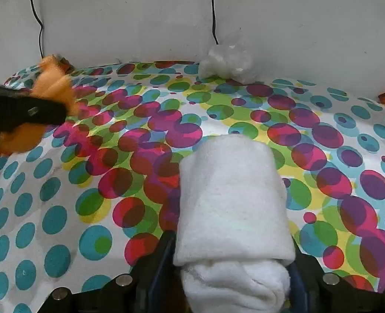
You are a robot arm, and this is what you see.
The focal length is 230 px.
| point (168,116) → the rolled white towel @ (231,200) length | 13.7 centimetres. |
| the rolled white towel @ (231,200) range from camera | 8.6 centimetres. |
| depth of point (36,100) | 11.9 centimetres. |
| depth reading for the crumpled plastic bag @ (225,63) | 22.3 centimetres. |
| point (332,70) range from camera | 21.1 centimetres. |
| measured depth of point (153,201) | 14.5 centimetres. |
| point (63,258) depth estimate | 12.2 centimetres. |
| point (108,92) camera distance | 26.1 centimetres. |
